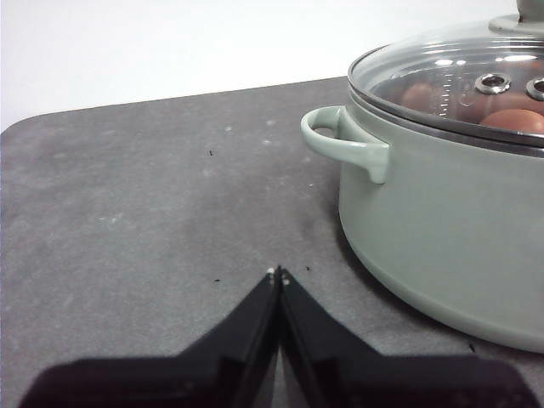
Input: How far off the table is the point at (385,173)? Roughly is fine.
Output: It's 10 centimetres up.
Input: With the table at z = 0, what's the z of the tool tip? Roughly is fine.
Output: I'd estimate 12 centimetres.
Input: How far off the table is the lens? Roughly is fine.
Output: The camera is at 21 centimetres.
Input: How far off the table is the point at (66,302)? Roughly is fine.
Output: Its height is 0 centimetres.
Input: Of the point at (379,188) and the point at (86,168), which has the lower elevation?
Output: The point at (86,168) is lower.
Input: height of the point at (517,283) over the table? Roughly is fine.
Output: Its height is 6 centimetres.
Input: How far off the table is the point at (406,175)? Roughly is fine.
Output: Its height is 10 centimetres.
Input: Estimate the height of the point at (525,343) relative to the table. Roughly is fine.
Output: Its height is 2 centimetres.
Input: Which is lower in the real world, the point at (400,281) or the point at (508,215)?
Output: It's the point at (400,281).
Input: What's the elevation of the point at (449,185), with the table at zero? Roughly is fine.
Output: Its height is 11 centimetres.
